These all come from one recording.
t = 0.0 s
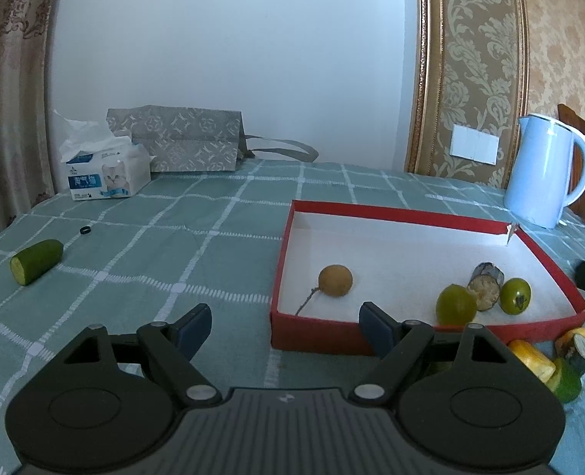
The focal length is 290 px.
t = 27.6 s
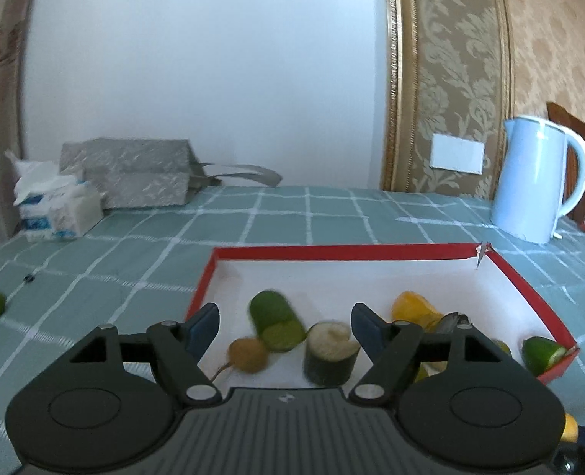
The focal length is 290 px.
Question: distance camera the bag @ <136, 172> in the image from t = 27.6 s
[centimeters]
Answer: Close to 45.1 cm.

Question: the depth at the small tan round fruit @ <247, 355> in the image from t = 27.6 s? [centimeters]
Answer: 17.3 cm.

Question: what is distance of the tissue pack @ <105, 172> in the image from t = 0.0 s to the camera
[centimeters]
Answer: 37.4 cm, roughly.

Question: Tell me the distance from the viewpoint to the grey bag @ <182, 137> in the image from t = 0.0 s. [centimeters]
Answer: Looks like 49.2 cm.

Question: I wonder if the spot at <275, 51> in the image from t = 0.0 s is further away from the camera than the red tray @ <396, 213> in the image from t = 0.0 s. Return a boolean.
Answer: true

